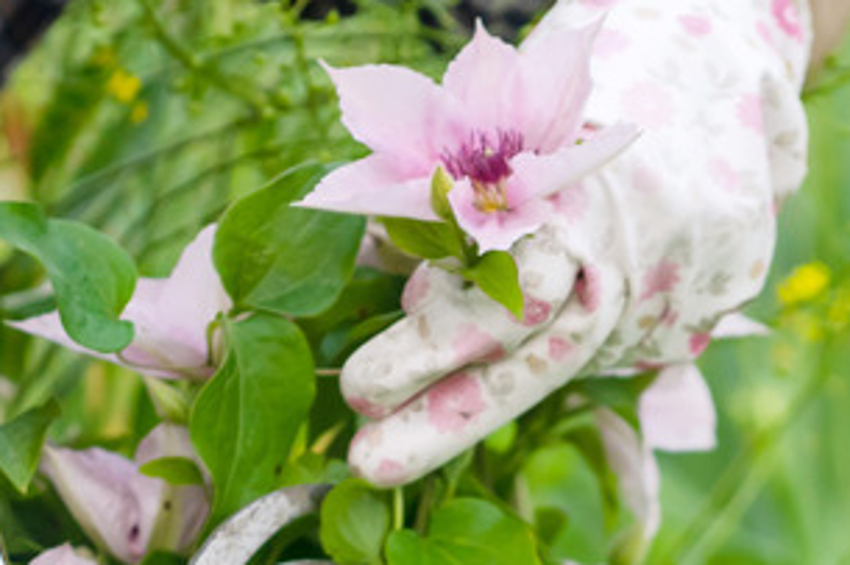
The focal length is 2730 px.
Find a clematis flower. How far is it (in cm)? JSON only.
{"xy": [472, 134], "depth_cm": 76.0}
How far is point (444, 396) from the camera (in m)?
0.803
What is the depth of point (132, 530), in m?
0.854
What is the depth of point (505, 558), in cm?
79.9
